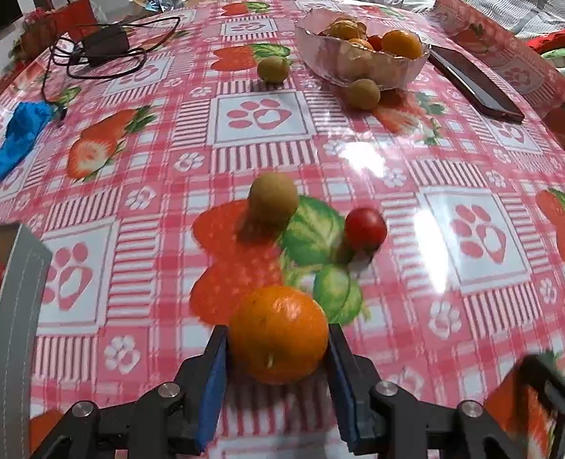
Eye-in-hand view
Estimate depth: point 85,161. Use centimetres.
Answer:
19.4 cm
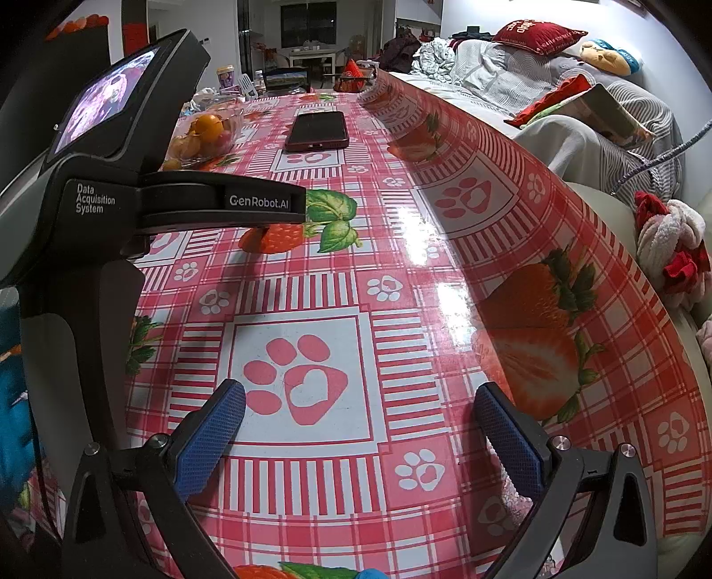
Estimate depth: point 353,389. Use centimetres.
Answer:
11.5 cm
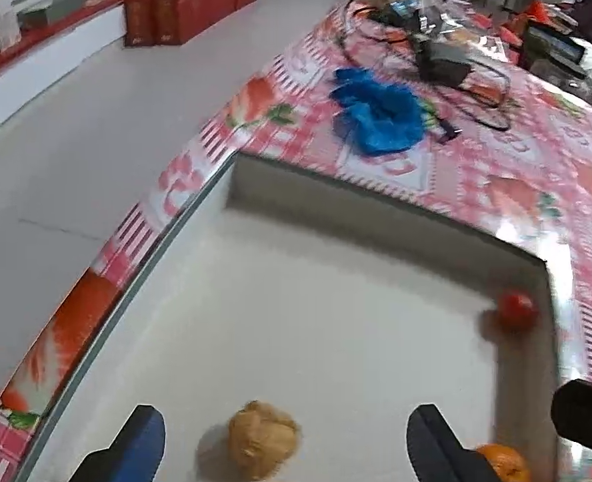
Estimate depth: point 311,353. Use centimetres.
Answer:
19.6 cm
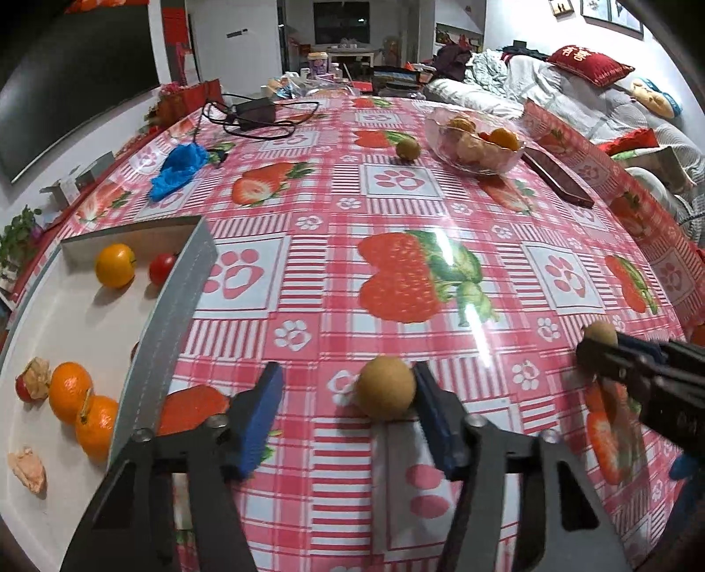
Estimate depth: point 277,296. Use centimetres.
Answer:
15.4 cm
